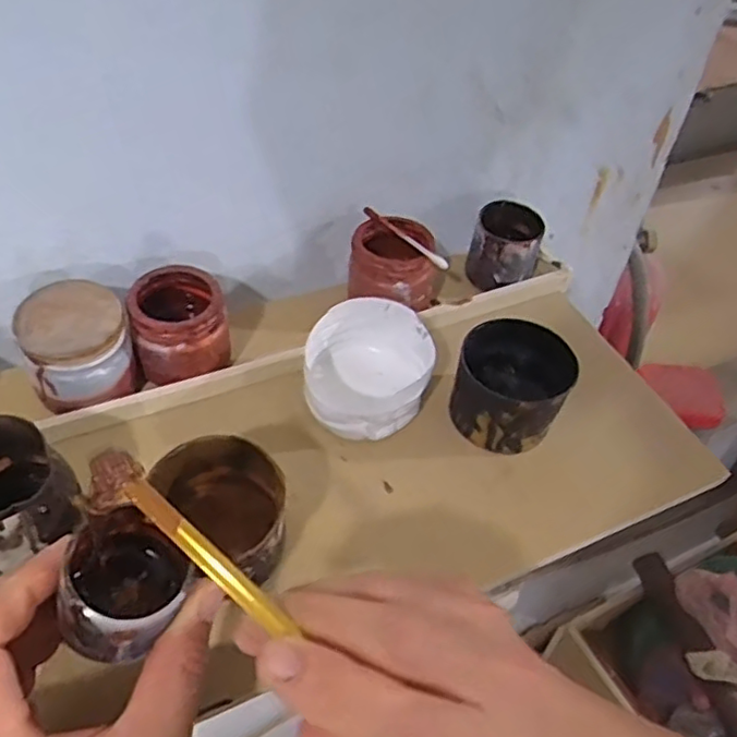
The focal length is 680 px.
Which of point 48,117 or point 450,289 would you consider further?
point 450,289

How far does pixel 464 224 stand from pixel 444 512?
24.2 cm

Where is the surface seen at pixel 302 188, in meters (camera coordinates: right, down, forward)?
(-0.043, -0.116, 0.441)

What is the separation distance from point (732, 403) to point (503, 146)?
2.785 feet

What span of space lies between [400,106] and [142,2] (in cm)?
16.6

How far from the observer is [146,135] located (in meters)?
0.373

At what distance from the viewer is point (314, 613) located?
218mm

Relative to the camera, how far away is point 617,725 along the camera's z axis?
0.324 meters

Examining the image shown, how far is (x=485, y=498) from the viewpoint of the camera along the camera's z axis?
39.0 centimetres

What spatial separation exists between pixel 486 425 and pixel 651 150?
32.3 centimetres

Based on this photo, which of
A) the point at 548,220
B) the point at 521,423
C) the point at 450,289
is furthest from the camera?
the point at 548,220

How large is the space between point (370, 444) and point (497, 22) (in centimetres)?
27.1

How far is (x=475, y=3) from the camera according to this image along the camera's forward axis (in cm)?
40.5

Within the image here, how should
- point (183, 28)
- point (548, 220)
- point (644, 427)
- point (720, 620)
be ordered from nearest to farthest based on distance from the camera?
1. point (183, 28)
2. point (644, 427)
3. point (548, 220)
4. point (720, 620)

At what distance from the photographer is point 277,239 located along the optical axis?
0.457 metres

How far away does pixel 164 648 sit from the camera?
25.7cm

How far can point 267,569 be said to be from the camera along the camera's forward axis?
34.9cm

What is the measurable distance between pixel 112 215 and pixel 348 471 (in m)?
0.202

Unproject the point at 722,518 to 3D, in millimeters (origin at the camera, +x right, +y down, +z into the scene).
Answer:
(690, 292, 1333)

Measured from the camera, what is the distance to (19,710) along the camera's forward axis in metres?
0.224

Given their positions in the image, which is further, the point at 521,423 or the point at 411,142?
the point at 411,142

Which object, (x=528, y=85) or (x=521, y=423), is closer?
(x=521, y=423)

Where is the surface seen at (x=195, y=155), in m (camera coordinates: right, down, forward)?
(-0.099, -0.122, 0.391)
